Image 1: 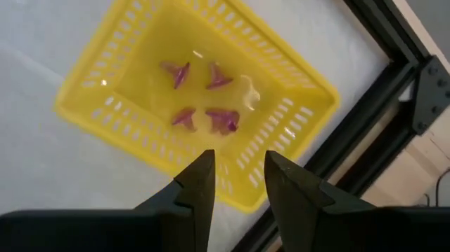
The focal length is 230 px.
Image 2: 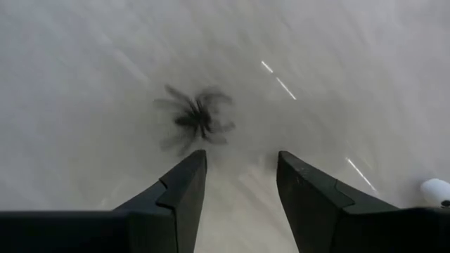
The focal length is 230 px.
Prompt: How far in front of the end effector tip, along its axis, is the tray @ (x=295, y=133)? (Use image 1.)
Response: 68 mm

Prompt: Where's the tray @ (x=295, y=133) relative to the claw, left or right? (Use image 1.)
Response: Right

